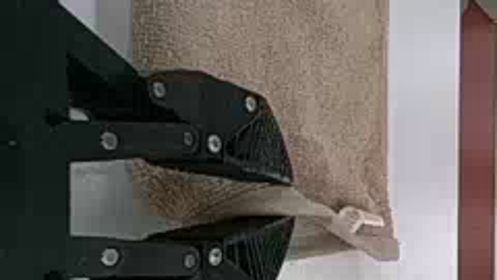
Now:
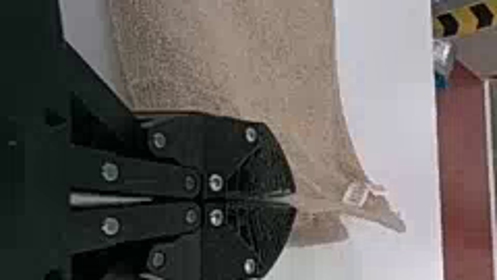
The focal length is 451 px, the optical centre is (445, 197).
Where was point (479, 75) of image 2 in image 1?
[494, 18]
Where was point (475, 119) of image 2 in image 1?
[486, 64]
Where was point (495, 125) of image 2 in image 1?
out of view
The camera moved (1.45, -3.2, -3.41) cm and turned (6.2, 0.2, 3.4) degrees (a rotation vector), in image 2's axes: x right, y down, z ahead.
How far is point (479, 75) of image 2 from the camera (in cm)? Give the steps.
Match in image 1: (494, 18)
Lens distortion: small
With the camera's turn undone = (494, 18) rotated by (-6.2, -0.2, -3.4) degrees = (482, 70)
Disparity in y = 70 − 75 = -5 px, too small to triangulate
Estimated depth ≈ 300.1 cm
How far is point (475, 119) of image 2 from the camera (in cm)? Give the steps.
Match in image 1: (486, 64)
Lens distortion: small
With the camera's turn undone = (486, 64) rotated by (-6.2, -0.2, -3.4) degrees = (477, 114)
Disparity in y = 114 − 119 = -5 px, too small to triangulate
Estimated depth ≈ 304.0 cm
